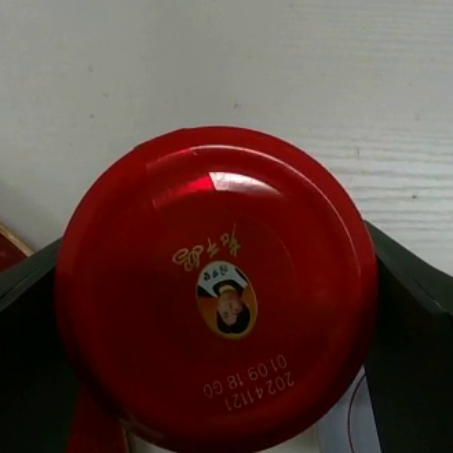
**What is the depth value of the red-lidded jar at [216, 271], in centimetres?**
Roughly 10.8cm.

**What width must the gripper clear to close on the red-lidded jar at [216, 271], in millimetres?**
Roughly 63mm.

